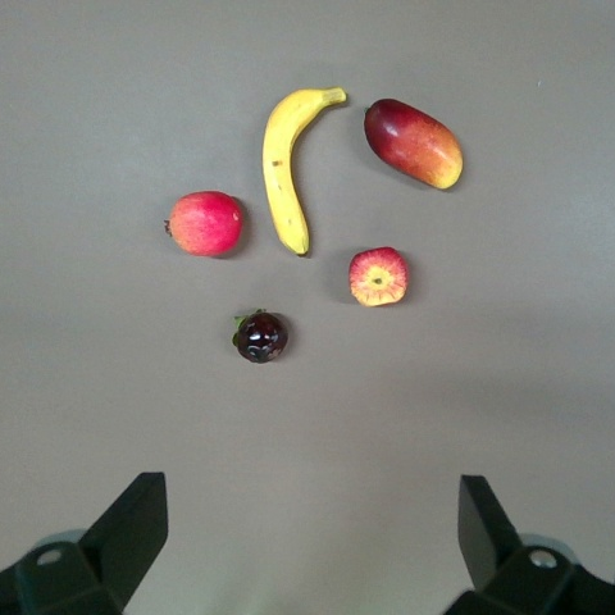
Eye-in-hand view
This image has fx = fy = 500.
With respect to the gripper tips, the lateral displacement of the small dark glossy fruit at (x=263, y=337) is 8.3 cm to the left.
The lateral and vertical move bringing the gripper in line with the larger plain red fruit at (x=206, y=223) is 13.8 cm to the left and 12.6 cm up.
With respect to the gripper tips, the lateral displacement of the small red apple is 4.6 cm to the right.
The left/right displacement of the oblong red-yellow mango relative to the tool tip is 8.4 cm to the right.
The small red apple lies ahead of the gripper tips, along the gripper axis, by 38.4 cm.
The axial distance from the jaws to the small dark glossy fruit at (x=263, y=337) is 40.9 cm.
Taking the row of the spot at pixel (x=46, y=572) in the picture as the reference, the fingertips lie above it.
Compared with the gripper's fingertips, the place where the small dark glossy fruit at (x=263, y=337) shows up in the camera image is higher.
